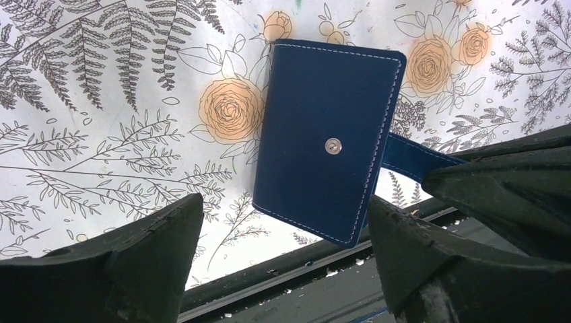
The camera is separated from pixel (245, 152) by 190 millimeters.
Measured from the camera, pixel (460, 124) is 233 millimeters away.
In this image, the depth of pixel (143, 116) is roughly 167 millimeters.
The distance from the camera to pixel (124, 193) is 176 millimeters.
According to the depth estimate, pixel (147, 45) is 158 millimeters from the camera.
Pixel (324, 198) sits 165 millimeters from the camera.
